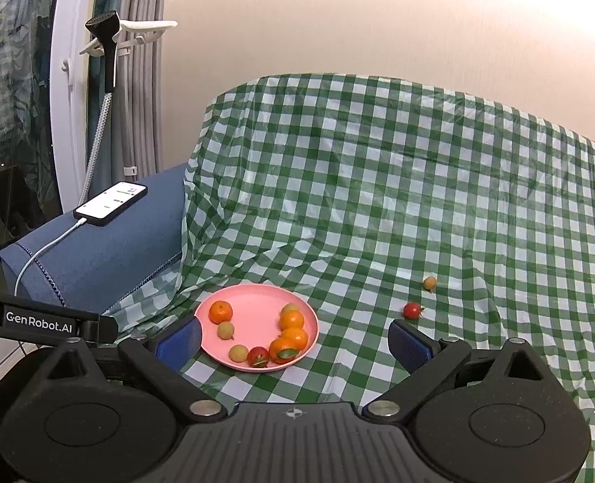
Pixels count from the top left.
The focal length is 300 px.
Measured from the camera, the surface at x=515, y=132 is 62.0 cm away.
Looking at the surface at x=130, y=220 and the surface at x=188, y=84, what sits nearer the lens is the surface at x=130, y=220.
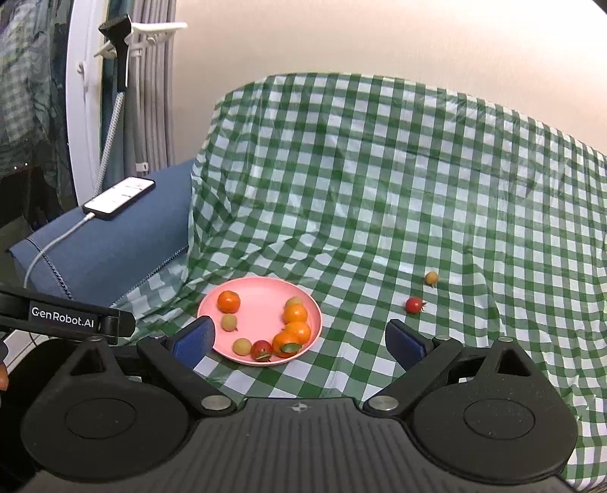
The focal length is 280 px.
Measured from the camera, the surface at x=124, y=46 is 54.8 cm away.
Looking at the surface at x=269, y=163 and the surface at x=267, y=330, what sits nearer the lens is the surface at x=267, y=330.
